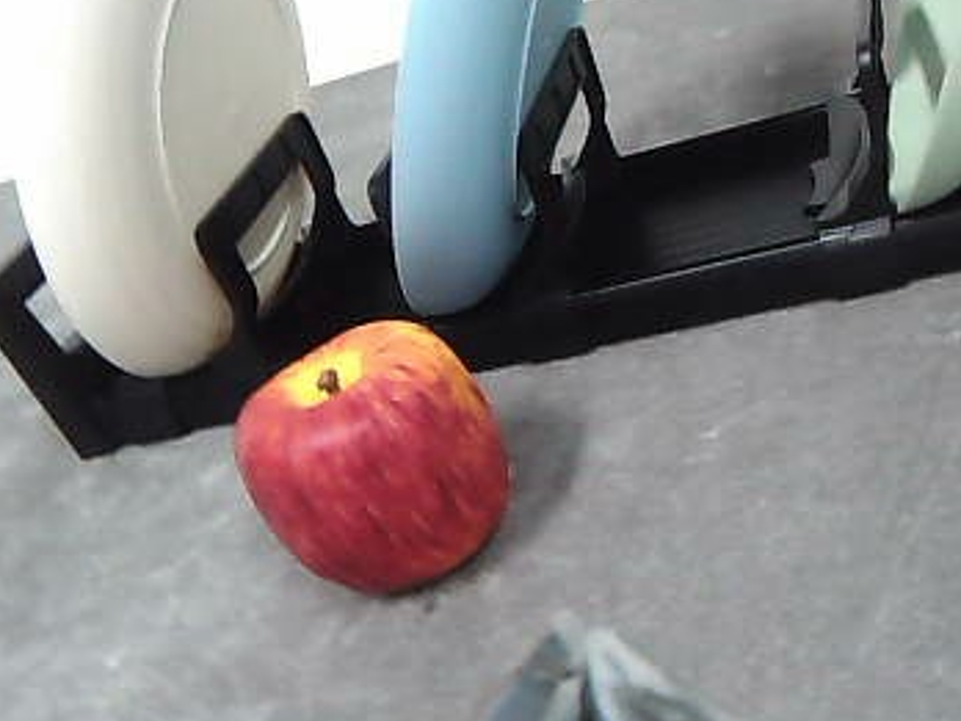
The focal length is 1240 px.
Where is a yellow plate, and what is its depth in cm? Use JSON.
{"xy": [178, 103], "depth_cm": 41.8}
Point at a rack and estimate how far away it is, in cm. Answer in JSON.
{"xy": [702, 216], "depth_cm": 47.0}
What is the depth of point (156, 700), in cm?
36.0
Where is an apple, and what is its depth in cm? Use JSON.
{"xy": [374, 457], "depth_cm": 32.3}
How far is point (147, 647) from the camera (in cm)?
38.2
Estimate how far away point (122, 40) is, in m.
0.384
